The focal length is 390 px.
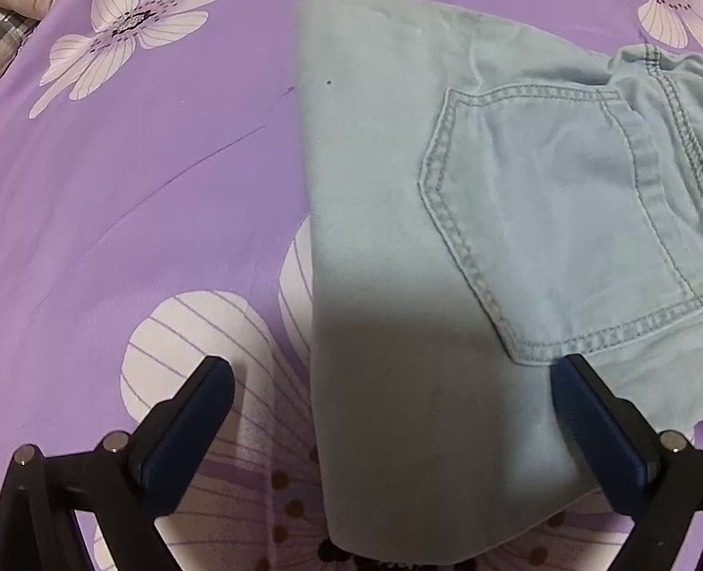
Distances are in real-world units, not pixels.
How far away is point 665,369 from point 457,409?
0.07 m

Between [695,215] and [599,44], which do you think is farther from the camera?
[599,44]

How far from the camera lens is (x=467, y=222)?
0.10 metres

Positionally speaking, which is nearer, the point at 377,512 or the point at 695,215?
the point at 377,512

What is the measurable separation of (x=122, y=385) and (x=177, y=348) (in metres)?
0.03

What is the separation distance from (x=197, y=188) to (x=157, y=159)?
0.04 m

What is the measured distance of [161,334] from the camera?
0.13m

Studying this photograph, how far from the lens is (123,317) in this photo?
132 mm

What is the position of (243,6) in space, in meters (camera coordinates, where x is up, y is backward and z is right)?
(0.218, -0.239, -0.094)

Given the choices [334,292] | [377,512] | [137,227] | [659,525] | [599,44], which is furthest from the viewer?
[599,44]

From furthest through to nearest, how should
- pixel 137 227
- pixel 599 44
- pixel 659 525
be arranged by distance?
pixel 599 44 > pixel 137 227 > pixel 659 525

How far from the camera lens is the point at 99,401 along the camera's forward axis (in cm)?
11.7

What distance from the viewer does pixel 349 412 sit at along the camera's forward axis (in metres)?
0.09

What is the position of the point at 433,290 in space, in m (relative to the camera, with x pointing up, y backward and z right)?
(-0.001, -0.099, 0.021)

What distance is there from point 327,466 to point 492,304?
60 millimetres

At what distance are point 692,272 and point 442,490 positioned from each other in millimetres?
112

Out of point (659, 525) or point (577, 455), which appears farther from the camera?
point (577, 455)

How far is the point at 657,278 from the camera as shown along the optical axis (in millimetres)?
97

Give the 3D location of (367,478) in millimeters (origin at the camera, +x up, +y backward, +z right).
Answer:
(-46, -83, 3)

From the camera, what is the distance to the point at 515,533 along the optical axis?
81mm

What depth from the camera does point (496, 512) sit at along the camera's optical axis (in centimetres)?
8.1

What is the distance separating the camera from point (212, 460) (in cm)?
10.6
